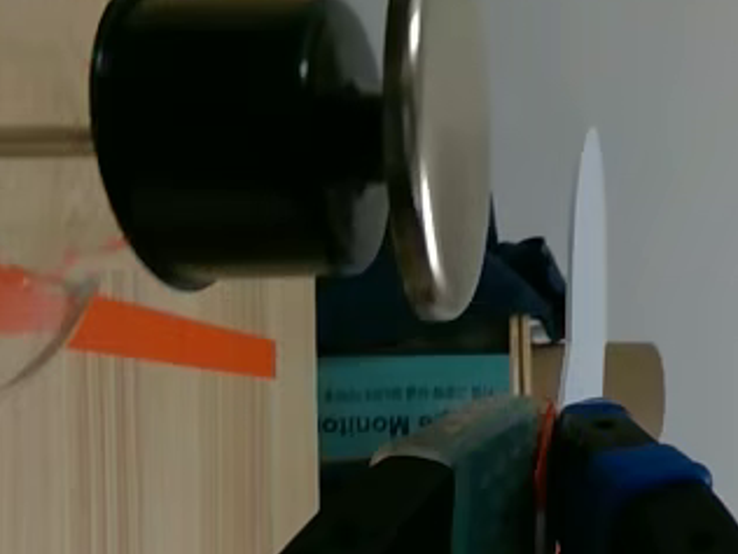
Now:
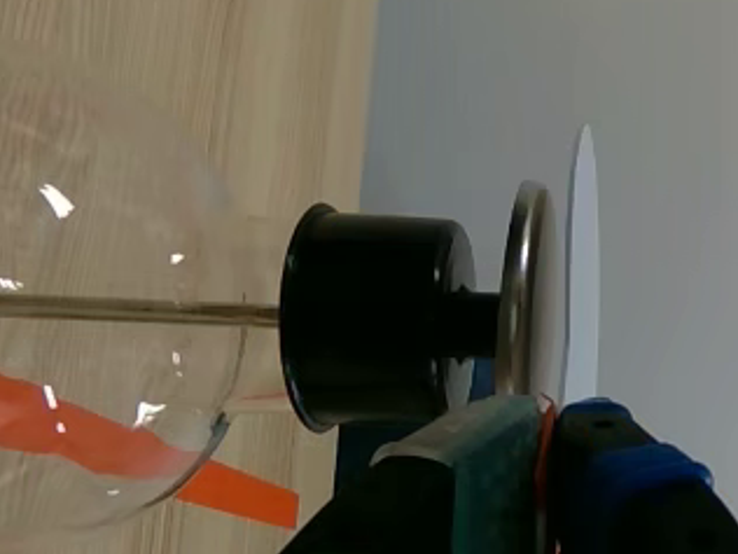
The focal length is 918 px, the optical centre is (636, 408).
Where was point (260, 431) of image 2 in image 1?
hidden
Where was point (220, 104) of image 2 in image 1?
out of view
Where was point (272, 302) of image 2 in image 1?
[87, 120]
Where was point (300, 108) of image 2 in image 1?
out of view
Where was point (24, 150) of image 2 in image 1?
out of view
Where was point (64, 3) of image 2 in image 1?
out of view
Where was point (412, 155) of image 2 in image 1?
out of view
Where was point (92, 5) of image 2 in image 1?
out of view
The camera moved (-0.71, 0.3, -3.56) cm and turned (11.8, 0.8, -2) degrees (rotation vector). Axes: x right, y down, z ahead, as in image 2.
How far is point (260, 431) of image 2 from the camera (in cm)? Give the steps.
In image 1: hidden, so can't triangulate
Estimated depth ≈ 43.9 cm
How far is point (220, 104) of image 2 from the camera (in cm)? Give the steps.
In image 1: out of view, so can't triangulate
Estimated depth ≈ 38.5 cm
